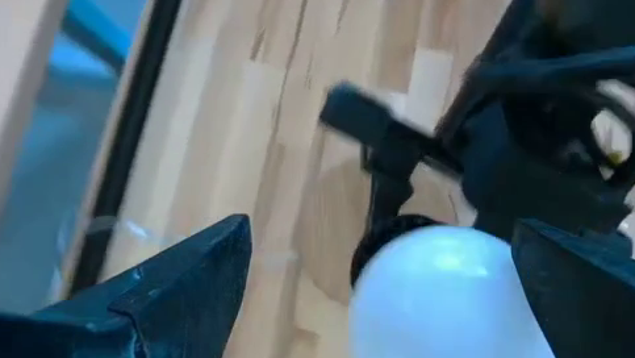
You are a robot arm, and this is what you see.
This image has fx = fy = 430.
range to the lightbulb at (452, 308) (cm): 13.7
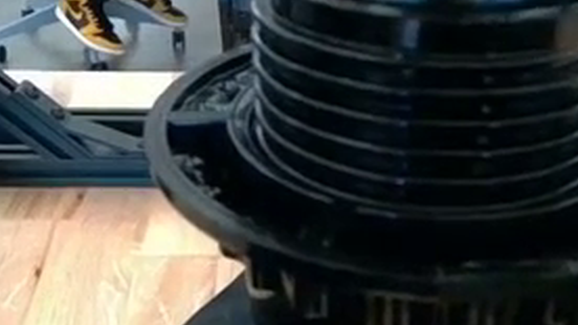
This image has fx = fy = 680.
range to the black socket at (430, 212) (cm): 6.3
